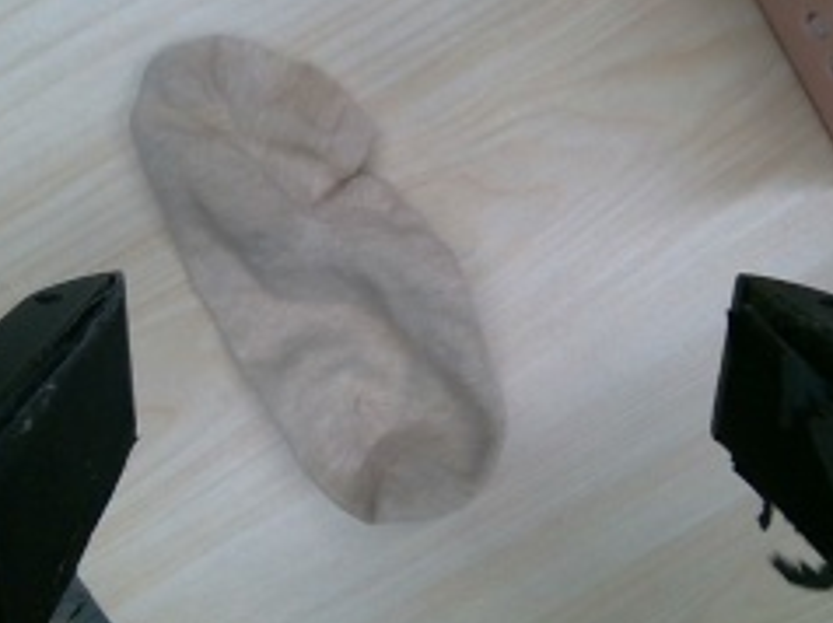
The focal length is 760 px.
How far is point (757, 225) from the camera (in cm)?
25.4
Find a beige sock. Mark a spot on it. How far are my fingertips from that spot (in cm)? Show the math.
Where the fingertips would meet: at (421, 327), depth ≈ 11.4 cm
Beige sock: at (323, 278), depth ≈ 24.8 cm
Ahead = object depth − fingertip depth = 24.8 − 11.4 = 13.4 cm
Right of the fingertips ≈ -2.0 cm
Down from the fingertips ≈ -0.7 cm
Straight-line distance = √(ahead² + right² + down²) = √(13.4² + (-2.0)² + (-0.7)²) = 13.6 cm
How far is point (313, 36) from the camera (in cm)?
24.1
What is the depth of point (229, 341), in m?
0.252
